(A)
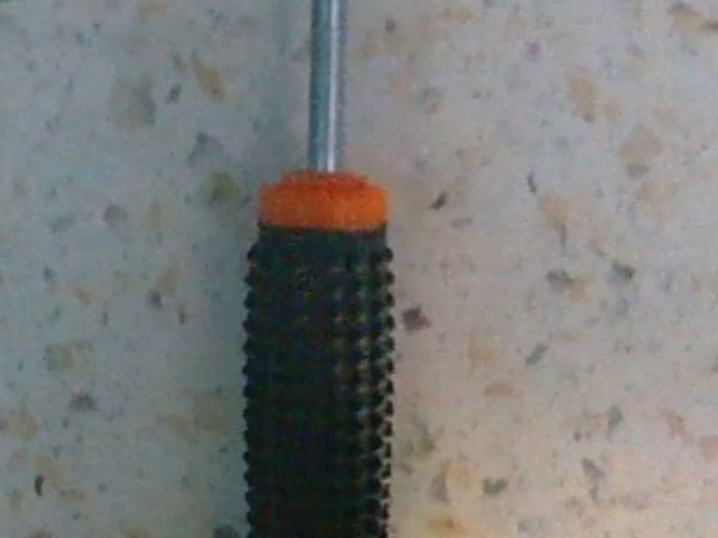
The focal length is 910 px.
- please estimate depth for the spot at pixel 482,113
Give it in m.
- Roughly 0.085 m.
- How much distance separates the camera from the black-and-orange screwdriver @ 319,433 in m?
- Looks like 0.079 m.
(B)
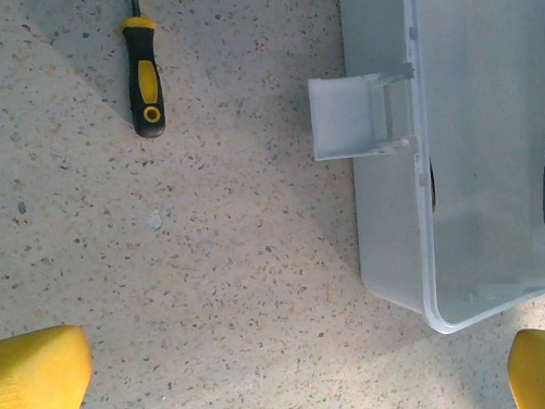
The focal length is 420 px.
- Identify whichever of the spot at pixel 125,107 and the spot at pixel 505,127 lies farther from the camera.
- The farther one is the spot at pixel 505,127.
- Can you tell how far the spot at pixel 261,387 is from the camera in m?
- 0.272 m, roughly.
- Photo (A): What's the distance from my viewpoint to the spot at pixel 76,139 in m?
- Around 0.082 m.
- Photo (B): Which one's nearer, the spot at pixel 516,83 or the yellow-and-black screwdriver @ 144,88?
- The yellow-and-black screwdriver @ 144,88.
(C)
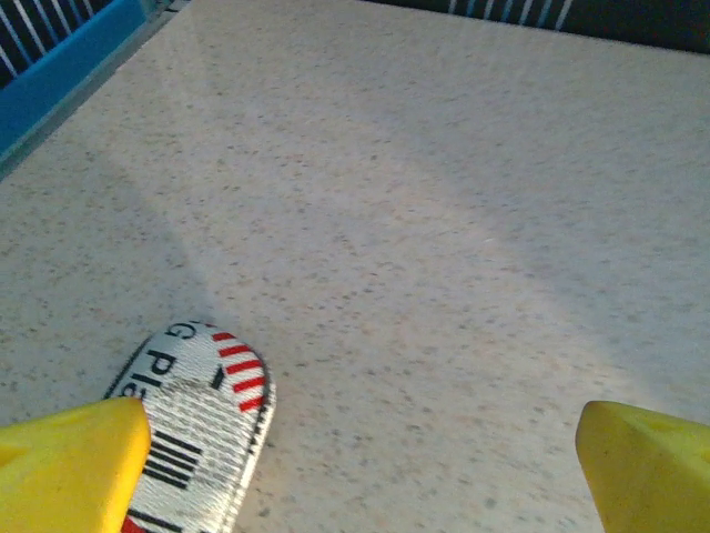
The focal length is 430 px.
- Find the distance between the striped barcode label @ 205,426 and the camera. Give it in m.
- Its depth is about 0.159 m.
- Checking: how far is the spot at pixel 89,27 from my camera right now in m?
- Roughly 0.399 m.
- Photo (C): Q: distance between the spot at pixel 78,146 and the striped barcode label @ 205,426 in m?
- Somewhere around 0.234 m.
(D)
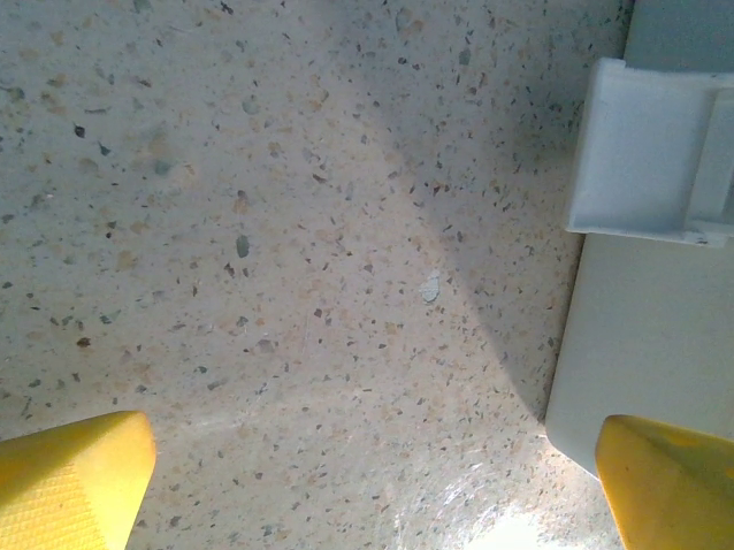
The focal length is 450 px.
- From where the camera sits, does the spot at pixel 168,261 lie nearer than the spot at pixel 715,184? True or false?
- true
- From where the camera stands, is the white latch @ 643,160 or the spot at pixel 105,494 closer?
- The spot at pixel 105,494, by the look of it.
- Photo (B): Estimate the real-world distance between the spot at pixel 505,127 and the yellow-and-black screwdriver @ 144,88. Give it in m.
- 0.274 m or so.
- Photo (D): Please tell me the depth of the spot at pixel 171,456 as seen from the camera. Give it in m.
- Somewhere near 0.116 m.
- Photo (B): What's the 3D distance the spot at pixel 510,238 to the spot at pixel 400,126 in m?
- Roughly 0.160 m.
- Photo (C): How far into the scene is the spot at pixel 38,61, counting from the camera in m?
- 0.358 m, roughly.
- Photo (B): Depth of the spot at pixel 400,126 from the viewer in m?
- It's roughly 0.236 m from the lens.
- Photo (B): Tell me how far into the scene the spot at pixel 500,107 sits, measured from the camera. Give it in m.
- It's roughly 0.333 m from the lens.
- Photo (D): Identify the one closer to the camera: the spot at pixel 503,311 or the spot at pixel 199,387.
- Looks like the spot at pixel 199,387.
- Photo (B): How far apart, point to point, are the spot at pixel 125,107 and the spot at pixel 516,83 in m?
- Looks like 0.277 m.
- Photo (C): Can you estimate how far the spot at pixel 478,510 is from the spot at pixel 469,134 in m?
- Close to 0.249 m.
